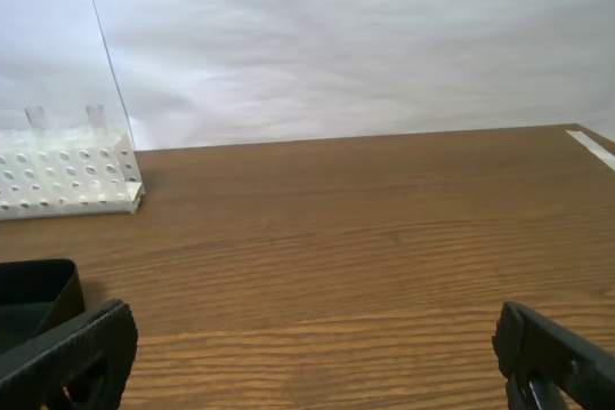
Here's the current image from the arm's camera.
(1) How far must the arm move sideways so the gripper is aligned with the black rectangular plastic tray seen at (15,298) in cm?
Solution: left: 27.5
(2) Guess how far the black rectangular plastic tray is from the lens. (in cm) Just the number.
Solution: 32.5
